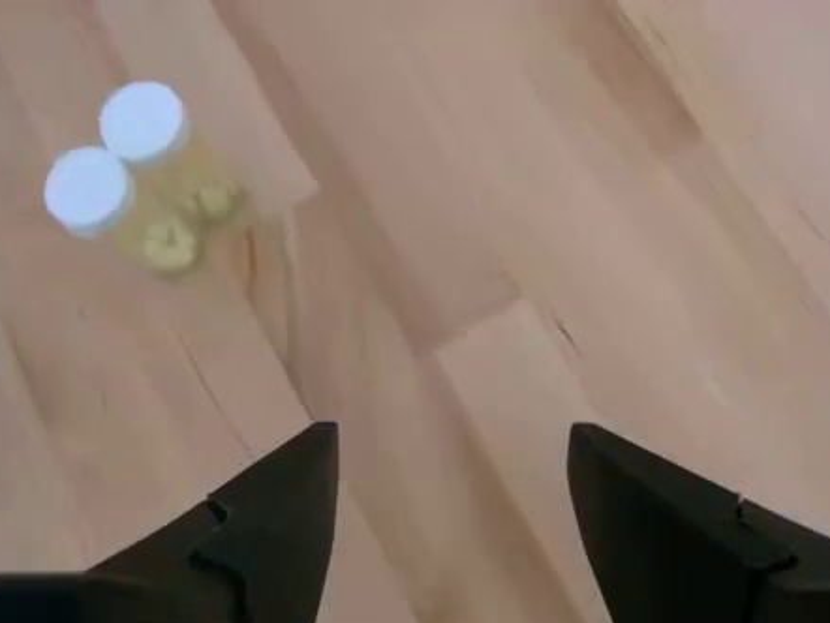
What's the grasp width for the white cap at [141, 119]? Answer in a sentence.
=> The width of the white cap at [141, 119] is 2.8 cm.
What distance separates the small pale bottle at [96, 203] from the white cap at [141, 119]? Answer in a sentence.
=> Measured point to point, the small pale bottle at [96, 203] and the white cap at [141, 119] are 3.0 cm apart.
From where this photo was taken, how far away is the small pale bottle at [96, 203]? Answer in a sentence.
=> From the look of it, the small pale bottle at [96, 203] is 18.3 cm from the camera.
